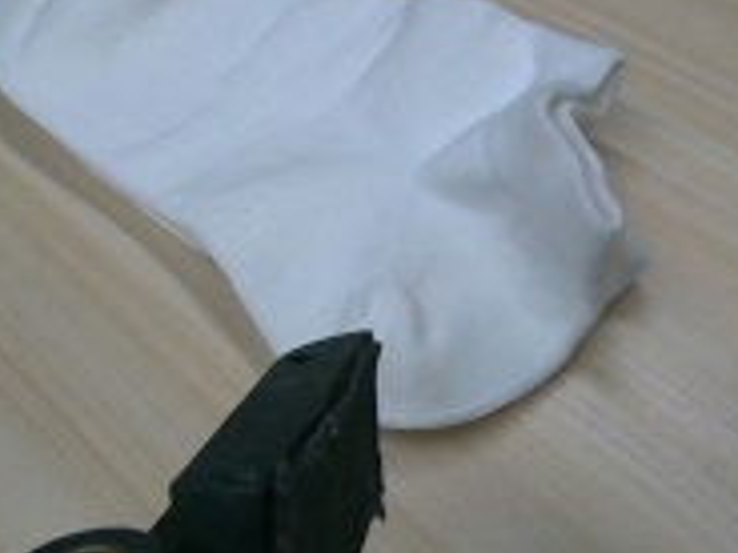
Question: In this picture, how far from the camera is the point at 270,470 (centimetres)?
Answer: The camera is 7.1 cm from the point at 270,470.

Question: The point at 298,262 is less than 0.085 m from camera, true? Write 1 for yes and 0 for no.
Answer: 0

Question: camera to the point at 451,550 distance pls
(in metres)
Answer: 0.142 m, roughly.

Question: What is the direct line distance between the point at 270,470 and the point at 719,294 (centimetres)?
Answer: The distance is about 11.7 cm.

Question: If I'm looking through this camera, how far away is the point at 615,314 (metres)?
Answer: It's about 0.162 m away.

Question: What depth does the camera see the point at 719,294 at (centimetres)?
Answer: The depth is 15.9 cm.

